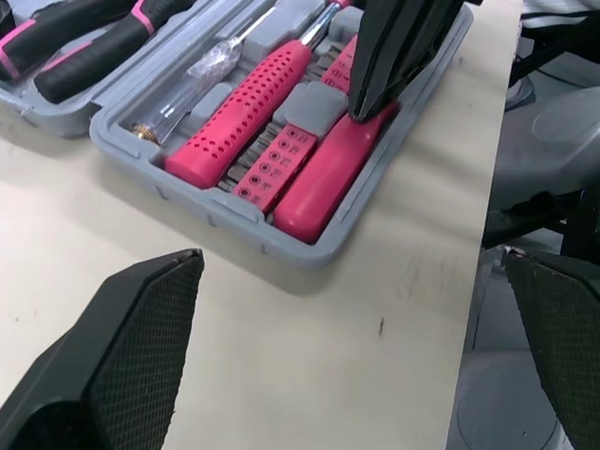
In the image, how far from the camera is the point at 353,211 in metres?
0.17

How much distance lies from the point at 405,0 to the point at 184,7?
121mm

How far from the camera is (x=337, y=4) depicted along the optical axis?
0.810ft

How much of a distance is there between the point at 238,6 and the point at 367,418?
0.20 meters

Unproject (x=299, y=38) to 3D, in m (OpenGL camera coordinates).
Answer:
(-0.001, 0.096, -0.232)

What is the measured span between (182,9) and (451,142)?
5.87 inches

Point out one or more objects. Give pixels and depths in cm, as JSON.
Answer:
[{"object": "tool case", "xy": [297, 257], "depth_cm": 16.5}]

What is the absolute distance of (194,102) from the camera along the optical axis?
0.685ft

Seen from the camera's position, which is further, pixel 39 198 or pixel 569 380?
pixel 39 198

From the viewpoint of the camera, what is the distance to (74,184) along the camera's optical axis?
19.2 cm

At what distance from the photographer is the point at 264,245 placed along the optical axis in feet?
0.56

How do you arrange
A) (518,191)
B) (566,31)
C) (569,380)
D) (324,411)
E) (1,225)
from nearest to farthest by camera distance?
(569,380) < (324,411) < (1,225) < (518,191) < (566,31)

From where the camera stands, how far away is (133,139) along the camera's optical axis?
0.613ft

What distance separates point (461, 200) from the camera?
194mm

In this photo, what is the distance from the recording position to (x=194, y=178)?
18.2 cm

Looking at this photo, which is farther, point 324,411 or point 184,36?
point 184,36

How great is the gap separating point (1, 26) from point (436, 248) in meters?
0.22

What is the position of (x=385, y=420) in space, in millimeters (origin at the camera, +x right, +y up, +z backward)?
(28, -66, -150)
